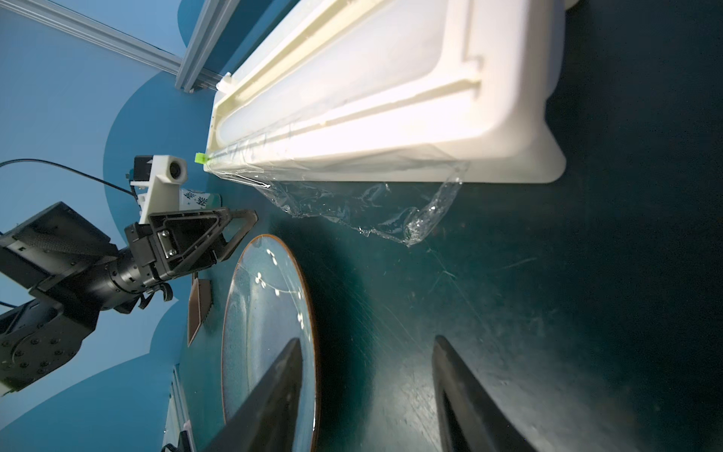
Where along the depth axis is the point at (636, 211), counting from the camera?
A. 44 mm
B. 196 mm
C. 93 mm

C

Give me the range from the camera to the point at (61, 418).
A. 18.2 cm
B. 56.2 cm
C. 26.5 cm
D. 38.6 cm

B

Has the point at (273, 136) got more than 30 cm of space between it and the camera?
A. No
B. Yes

A

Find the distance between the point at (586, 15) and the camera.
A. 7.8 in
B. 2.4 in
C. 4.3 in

C

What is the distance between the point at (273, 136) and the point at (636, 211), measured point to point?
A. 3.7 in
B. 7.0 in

B

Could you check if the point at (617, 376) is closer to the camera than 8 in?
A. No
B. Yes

B

